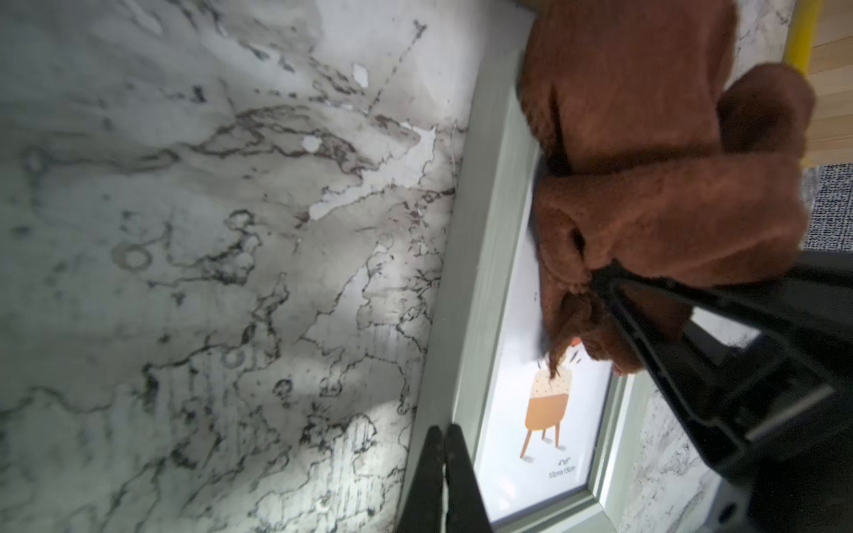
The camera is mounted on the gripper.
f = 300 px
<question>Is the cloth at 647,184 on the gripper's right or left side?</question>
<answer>Right!</answer>
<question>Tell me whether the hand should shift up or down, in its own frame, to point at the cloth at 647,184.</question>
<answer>Go up.</answer>
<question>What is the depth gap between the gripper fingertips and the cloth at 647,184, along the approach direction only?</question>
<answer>About 13 mm, forward only.</answer>
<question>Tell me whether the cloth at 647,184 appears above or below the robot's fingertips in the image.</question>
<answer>The cloth at 647,184 appears above the robot's fingertips in the image.</answer>
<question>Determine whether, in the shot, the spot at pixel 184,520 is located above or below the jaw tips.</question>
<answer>In the shot, the spot at pixel 184,520 is below the jaw tips.</answer>
